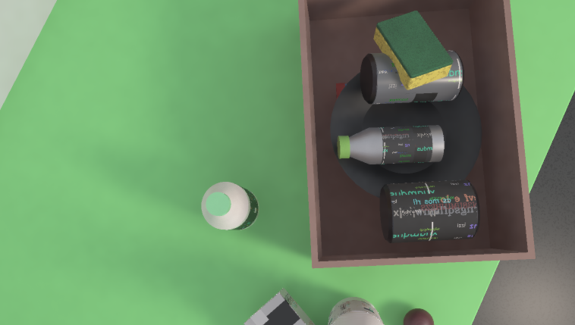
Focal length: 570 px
Find the distance between the bottle at (394, 145) and the camera. In mm, please. Roughly is fine. 736
What depth would a depth sensor at the camera report for the surface at (344, 55) in mm? Roughly is fine. 882
depth of the sponge at (413, 49)
In mm, please. Roughly is fine. 706
Tell me if the can at (429, 211) is nearer to the camera than 900 millimetres. yes
Need depth of the surface at (364, 173) from the camera. In mm, please. Roughly is fine. 773
What's the distance to the surface at (212, 296) from the camera position in mm? Roughly is fine. 858
How far from the camera would you say the surface at (361, 246) is in mm? Roughly is fine. 845
